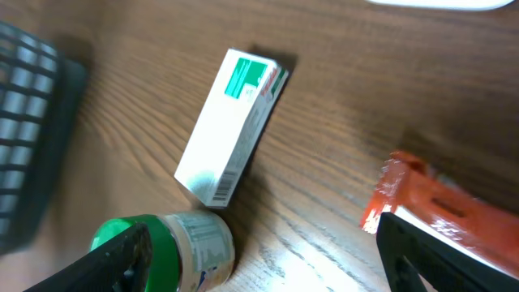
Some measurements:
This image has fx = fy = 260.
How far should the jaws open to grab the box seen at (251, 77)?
2.0 in
